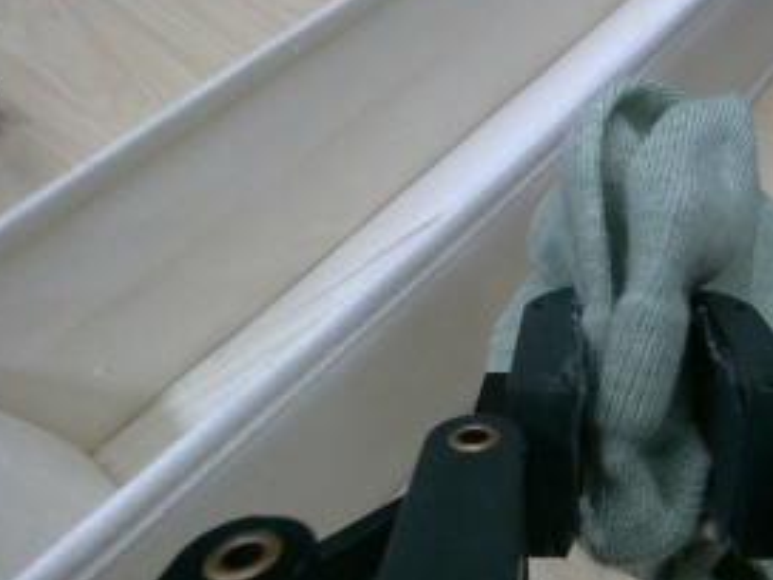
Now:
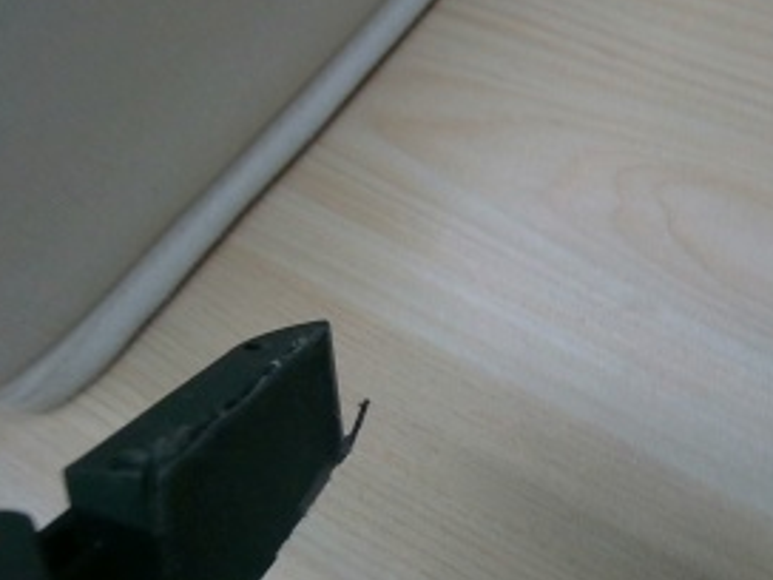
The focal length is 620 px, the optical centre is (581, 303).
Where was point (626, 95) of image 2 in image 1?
hidden
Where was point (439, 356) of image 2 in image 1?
out of view
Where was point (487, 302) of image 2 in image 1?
out of view
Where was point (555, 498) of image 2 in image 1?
out of view
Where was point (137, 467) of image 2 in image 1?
on the gripper
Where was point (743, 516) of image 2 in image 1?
out of view
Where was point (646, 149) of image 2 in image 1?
hidden
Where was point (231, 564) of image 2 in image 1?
on the gripper
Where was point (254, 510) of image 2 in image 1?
on the gripper
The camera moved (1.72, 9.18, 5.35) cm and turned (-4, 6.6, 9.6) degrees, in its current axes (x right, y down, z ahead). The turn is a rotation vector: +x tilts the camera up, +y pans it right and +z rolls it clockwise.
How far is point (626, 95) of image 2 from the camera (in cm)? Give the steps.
Match in image 1: hidden, so can't triangulate
Estimated depth ≈ 19.1 cm
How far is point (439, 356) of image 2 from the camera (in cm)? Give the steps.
Match in image 1: out of view, so can't triangulate
Estimated depth ≈ 15.4 cm
